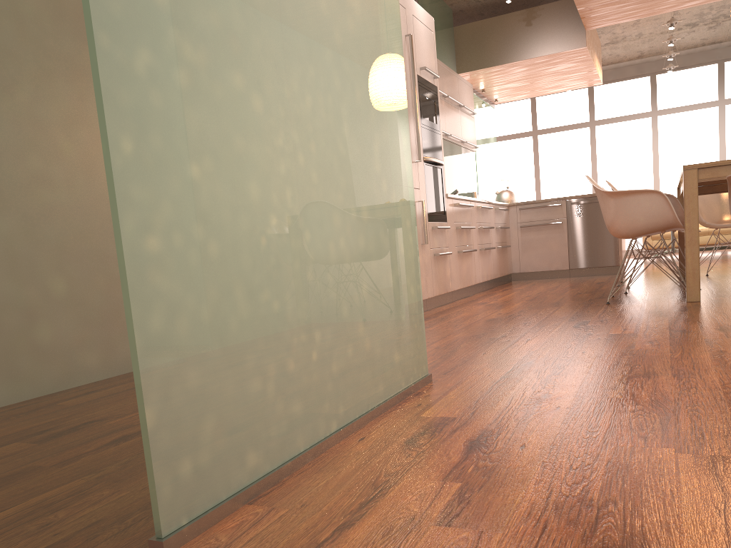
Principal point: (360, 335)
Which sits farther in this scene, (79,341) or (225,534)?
(79,341)

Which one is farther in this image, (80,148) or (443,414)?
(80,148)

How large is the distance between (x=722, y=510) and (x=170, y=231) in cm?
101

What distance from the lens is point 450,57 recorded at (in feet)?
25.4

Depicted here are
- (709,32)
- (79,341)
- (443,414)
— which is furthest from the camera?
(709,32)

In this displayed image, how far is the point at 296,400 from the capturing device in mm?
1415

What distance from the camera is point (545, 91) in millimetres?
9368

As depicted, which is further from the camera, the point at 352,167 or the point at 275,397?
the point at 352,167

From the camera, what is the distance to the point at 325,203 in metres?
1.56

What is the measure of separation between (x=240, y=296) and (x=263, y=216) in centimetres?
19

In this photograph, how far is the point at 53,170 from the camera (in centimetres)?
268

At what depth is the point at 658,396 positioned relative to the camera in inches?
68.3

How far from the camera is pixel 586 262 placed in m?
7.00

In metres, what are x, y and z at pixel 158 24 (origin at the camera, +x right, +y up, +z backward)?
(-0.34, 0.52, -1.05)

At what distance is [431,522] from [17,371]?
2078 mm

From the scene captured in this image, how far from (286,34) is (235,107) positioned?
0.98 feet

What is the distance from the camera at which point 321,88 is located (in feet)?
5.11

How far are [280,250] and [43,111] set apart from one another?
6.16 ft

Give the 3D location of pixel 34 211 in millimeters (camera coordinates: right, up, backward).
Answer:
(-1343, 509, -2594)

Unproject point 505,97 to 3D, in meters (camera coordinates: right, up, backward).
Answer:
(2.19, 3.59, -9.50)

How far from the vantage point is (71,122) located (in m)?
2.77

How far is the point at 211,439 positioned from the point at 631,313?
299cm

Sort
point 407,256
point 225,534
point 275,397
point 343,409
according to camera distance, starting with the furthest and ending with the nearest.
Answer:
1. point 407,256
2. point 343,409
3. point 275,397
4. point 225,534
